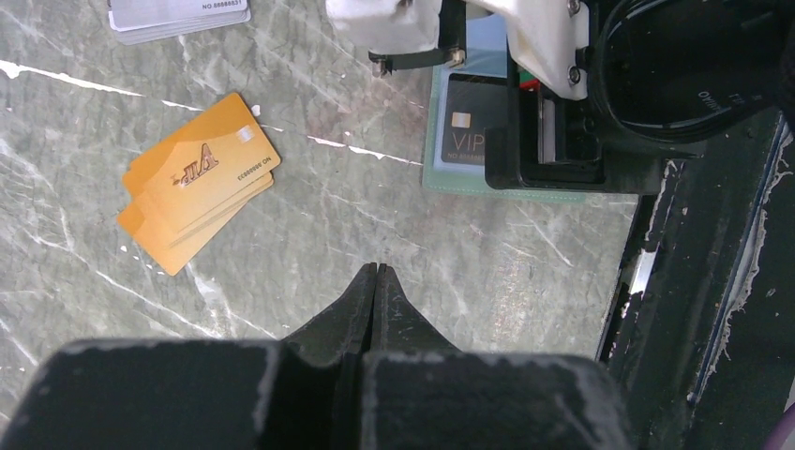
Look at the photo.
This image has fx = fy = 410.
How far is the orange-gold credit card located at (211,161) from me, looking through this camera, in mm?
It's roughly 260 mm from the lens.

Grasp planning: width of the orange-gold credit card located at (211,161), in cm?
I'd put it at 5.6 cm.

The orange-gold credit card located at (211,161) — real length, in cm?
Probably 9.5 cm.

